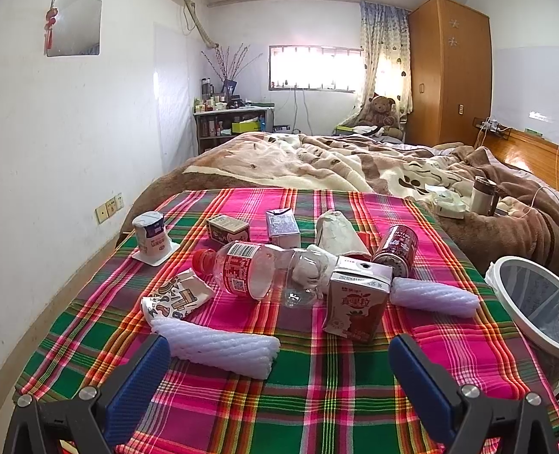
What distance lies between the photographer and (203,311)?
268 millimetres

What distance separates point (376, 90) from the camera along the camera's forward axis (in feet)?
7.695

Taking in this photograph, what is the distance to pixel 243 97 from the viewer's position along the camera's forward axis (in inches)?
102.41

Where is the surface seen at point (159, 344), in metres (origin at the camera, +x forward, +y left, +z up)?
(0.092, 0.050, -0.047)

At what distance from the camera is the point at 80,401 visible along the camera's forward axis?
50 millimetres

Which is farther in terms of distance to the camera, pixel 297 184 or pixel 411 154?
pixel 411 154

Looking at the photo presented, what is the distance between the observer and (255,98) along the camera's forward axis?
2603mm

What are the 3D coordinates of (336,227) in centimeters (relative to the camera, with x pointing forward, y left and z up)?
(33.8, -7.3, 0.0)

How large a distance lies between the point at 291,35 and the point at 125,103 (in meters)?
1.897

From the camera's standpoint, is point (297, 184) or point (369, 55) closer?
point (297, 184)

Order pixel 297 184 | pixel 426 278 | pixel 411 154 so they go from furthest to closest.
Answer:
pixel 411 154, pixel 297 184, pixel 426 278

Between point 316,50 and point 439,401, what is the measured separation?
3.004m

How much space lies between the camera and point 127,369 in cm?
7.2

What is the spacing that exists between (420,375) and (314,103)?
288.5 centimetres

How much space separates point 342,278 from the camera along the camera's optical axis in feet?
0.677

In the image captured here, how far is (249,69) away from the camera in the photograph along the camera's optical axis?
245.6 cm

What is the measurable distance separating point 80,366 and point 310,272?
0.842 feet
